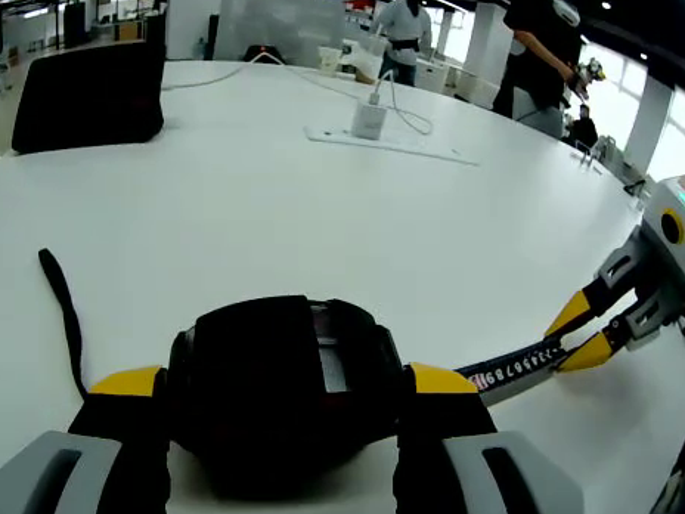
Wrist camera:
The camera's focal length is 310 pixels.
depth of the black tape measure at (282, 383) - 0.079 m
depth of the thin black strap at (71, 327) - 0.133 m
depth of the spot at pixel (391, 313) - 0.221 m
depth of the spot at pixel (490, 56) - 4.693 m
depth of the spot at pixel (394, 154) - 0.445 m
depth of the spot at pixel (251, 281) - 0.211 m
